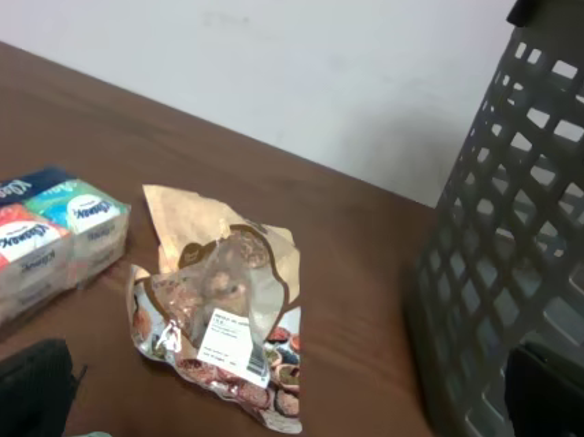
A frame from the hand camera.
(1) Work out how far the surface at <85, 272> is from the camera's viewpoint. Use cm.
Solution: Roughly 30.6cm from the viewpoint.
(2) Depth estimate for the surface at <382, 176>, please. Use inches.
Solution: Approximately 24.6in.
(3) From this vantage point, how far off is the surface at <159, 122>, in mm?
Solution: Somewhere near 569mm.
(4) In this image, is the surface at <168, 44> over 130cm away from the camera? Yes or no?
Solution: No
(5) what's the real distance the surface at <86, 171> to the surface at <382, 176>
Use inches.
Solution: It's about 15.0in.
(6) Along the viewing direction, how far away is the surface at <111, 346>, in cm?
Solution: Approximately 28.2cm.
